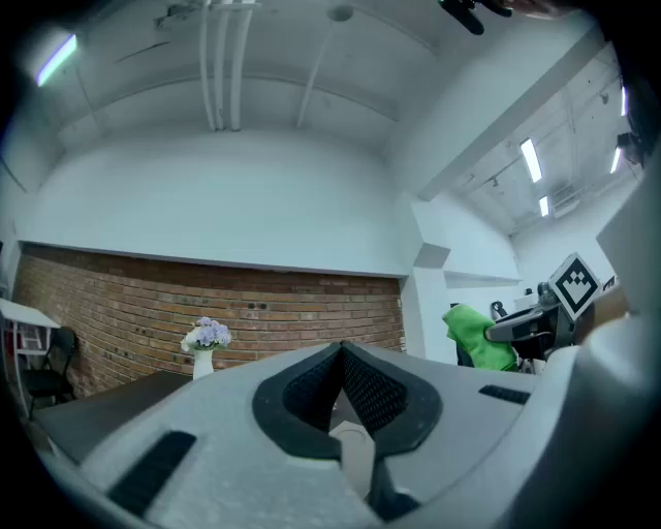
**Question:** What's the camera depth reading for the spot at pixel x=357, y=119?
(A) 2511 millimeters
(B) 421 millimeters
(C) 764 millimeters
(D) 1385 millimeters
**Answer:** D

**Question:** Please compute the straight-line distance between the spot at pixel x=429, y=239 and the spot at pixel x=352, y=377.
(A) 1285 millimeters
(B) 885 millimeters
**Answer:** A

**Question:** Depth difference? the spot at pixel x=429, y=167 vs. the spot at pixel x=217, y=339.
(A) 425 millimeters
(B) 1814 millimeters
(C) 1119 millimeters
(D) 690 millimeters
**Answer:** D

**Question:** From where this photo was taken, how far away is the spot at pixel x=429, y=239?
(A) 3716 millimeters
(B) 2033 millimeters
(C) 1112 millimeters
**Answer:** C

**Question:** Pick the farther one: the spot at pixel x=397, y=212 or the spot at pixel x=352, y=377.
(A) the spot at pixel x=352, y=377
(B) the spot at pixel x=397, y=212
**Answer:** B

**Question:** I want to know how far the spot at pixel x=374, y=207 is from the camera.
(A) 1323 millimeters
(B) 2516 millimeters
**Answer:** A

